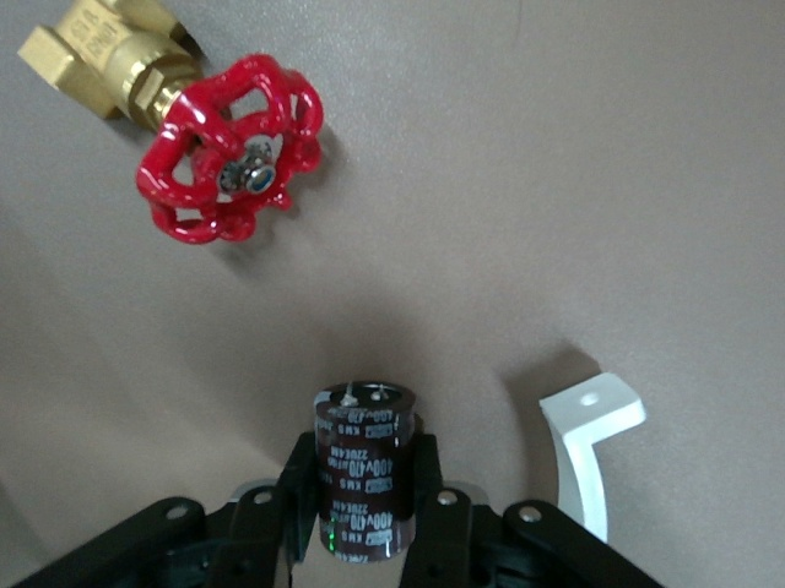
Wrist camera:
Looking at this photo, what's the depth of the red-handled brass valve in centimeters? Depth: 10.0 centimetres.
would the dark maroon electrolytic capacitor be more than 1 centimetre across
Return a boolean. True
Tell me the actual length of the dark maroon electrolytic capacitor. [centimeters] It's 5.2 centimetres long.
